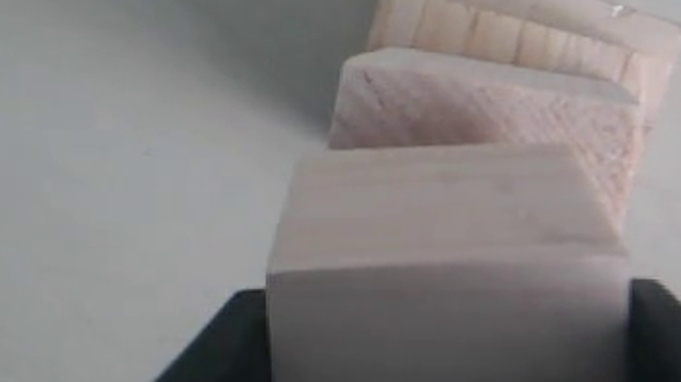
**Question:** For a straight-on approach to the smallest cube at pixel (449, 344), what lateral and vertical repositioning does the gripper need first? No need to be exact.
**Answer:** Right: 0 mm; up: 9 mm.

